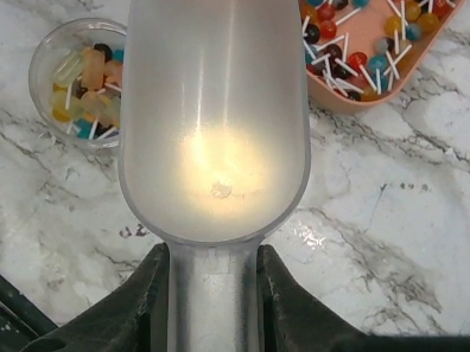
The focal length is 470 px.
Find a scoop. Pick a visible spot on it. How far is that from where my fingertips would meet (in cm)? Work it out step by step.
Where the fingertips would meet: at (221, 256), depth: about 14.9 cm
Scoop: at (216, 141), depth: about 13.4 cm
Forward = object depth - fingertip depth = 13.4 - 14.9 = -1.5 cm
Right of the fingertips: about -0.1 cm
Down from the fingertips: about -3.5 cm
Distance = sqrt(forward^2 + right^2 + down^2) = sqrt((-1.5)^2 + (-0.1)^2 + (-3.5)^2) = 3.8 cm
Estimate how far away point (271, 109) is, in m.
0.139
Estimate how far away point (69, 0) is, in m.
0.358
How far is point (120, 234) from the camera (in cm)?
35.4
